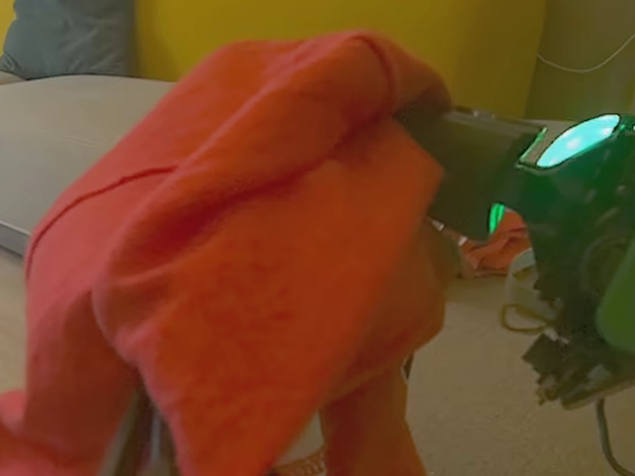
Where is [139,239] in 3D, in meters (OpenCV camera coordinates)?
(-0.028, 0.000, 0.102)

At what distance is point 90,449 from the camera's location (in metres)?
0.108

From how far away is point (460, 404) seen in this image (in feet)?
1.465

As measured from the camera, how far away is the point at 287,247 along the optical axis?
0.365 feet

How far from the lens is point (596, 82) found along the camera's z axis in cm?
153.3

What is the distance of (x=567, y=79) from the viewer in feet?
5.099

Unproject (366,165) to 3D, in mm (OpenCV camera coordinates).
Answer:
(9, -14, 136)

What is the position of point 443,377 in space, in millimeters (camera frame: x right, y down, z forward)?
(84, 96, 469)

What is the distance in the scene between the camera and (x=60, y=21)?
1.808 metres

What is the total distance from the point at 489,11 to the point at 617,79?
34.9 centimetres

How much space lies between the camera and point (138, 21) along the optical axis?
1.826 metres

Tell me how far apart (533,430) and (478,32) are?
1103 mm

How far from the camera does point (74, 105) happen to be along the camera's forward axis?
1354 mm

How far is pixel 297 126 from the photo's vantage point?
12.3 cm

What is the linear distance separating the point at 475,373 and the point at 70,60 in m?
1.628
